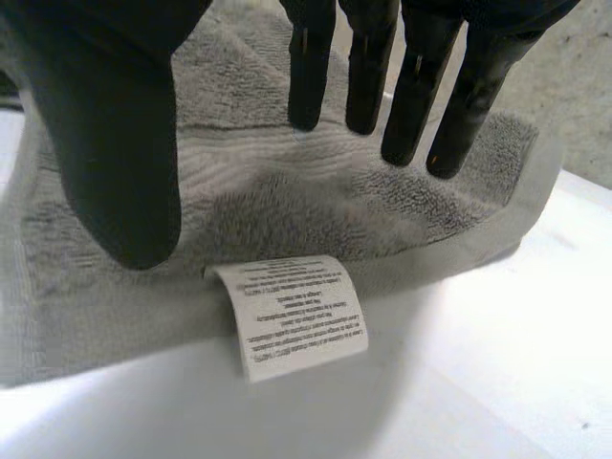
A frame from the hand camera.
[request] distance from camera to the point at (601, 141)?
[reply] 508mm.
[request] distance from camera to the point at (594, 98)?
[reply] 500mm.
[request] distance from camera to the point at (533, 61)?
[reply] 529mm.
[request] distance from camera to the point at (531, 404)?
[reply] 130mm.
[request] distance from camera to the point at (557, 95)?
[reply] 523mm.
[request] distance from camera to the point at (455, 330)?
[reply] 150mm.
